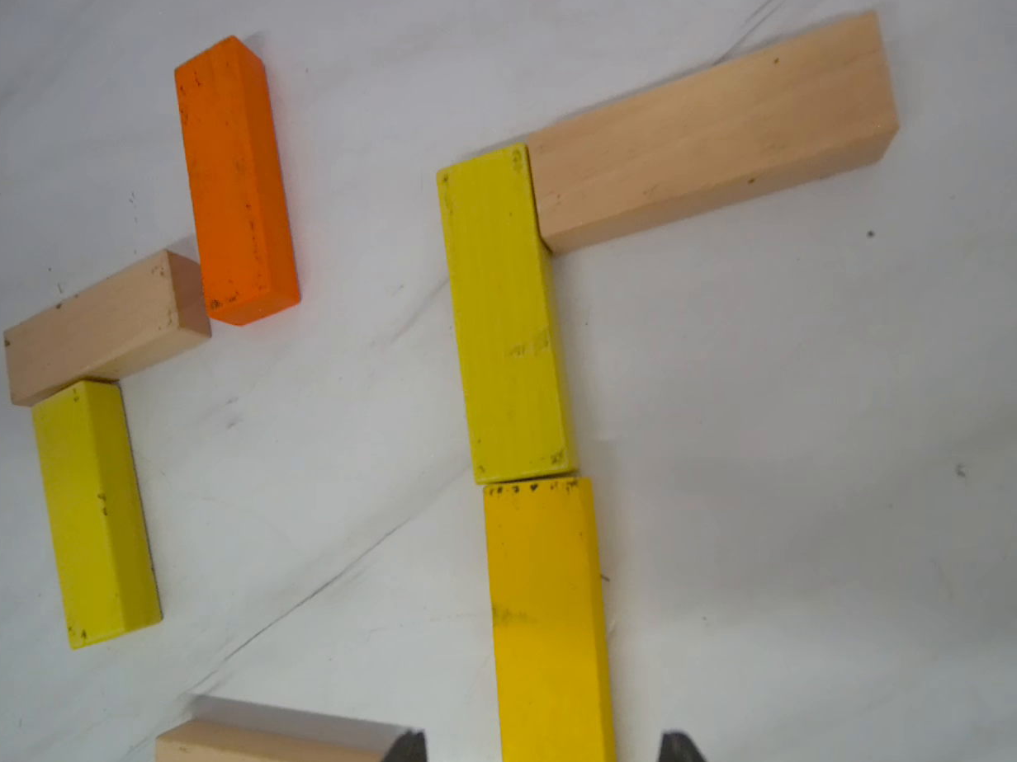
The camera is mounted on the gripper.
Q: Could you tell me the width of the yellow block located at (79, 420)?
A: 3.3 centimetres
Q: Could you tell me the width of the bright yellow plank located at (508, 341)?
A: 2.9 centimetres
Q: Find the distance between the yellow block located at (79, 420) and the camera.
A: 20.4 centimetres
Q: Measure the bright yellow plank located at (508, 341) for me, longest side.
A: 8.8 centimetres
